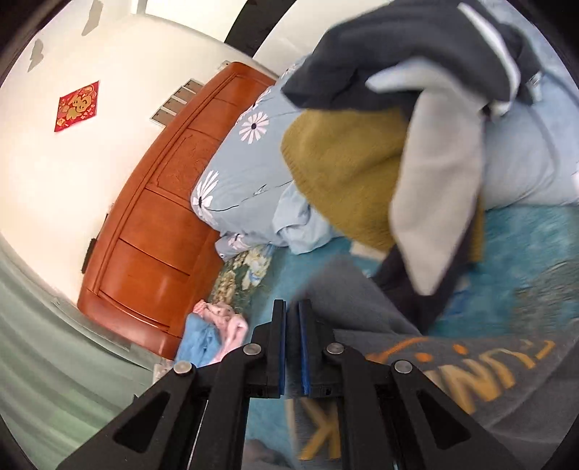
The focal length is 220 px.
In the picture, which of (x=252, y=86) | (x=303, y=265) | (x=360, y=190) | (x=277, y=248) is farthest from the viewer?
(x=252, y=86)

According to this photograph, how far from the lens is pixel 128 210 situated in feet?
2.744

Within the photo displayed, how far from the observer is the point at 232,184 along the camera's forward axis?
0.724 meters

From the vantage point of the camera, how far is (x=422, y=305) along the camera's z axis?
190mm

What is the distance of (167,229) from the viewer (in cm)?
91.0

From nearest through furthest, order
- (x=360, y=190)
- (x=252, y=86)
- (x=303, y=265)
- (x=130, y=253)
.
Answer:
1. (x=360, y=190)
2. (x=303, y=265)
3. (x=130, y=253)
4. (x=252, y=86)

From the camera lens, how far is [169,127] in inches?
36.84

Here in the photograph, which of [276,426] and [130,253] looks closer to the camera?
[276,426]

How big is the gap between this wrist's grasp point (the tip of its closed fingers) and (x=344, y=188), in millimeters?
218

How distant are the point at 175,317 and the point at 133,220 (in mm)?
496

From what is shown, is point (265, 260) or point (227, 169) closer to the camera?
point (265, 260)

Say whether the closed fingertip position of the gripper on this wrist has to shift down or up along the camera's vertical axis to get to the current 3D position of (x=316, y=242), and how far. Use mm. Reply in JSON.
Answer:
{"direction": "up", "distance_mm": 51}

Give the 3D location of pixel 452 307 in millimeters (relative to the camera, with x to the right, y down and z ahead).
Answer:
(171, 61, 181)

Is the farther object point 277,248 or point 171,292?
point 171,292

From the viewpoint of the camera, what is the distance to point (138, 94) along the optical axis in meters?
0.912

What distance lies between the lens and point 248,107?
1095 millimetres

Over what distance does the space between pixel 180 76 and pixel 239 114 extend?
2.080ft

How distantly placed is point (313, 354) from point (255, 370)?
0.073ft

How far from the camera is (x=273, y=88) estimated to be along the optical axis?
2.888 feet

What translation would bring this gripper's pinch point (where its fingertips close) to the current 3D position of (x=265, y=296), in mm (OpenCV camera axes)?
(-62, 81, 418)

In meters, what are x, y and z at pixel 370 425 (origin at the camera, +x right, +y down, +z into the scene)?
(0.021, 0.045, 0.041)

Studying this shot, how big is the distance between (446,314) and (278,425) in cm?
30.8

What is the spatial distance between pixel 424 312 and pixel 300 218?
0.304 meters

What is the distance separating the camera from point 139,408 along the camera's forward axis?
42mm

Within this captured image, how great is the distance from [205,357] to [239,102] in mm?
1284

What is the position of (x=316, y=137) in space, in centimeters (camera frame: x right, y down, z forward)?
(3.8, -15.6, 28.3)

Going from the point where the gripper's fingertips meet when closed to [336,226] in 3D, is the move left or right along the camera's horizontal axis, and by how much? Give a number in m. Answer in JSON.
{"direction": "right", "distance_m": 0.069}
